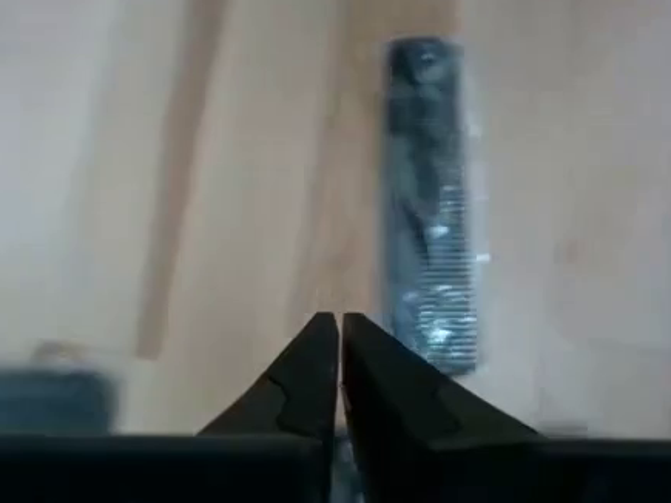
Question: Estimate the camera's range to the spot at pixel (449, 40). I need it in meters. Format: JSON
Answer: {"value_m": 0.197}

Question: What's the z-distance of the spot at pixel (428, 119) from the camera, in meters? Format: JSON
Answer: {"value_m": 0.191}

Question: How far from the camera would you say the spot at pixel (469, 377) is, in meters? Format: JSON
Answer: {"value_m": 0.177}

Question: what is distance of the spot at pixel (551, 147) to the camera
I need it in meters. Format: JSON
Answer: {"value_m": 0.193}

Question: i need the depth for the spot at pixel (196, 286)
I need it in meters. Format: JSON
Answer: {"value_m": 0.175}

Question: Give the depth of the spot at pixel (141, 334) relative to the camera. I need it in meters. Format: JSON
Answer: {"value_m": 0.171}

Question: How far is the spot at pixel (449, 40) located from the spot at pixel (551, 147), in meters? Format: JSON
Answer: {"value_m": 0.056}

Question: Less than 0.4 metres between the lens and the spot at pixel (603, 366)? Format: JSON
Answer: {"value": true}

